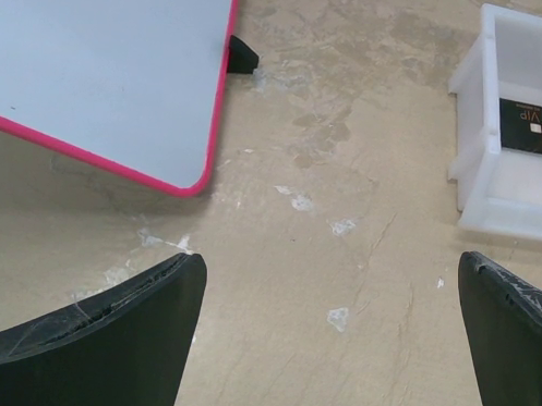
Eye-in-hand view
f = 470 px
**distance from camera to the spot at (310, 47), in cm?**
42.2 centimeters.

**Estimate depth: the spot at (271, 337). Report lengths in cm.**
The camera is 33.1 centimeters from the spot at (271, 337).

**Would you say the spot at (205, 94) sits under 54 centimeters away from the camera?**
Yes.

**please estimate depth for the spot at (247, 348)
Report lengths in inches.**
Somewhere near 12.9 inches.

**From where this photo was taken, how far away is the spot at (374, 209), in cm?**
It's 36.8 centimeters away.

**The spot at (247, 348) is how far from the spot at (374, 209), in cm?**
Roughly 14.1 centimeters in a straight line.

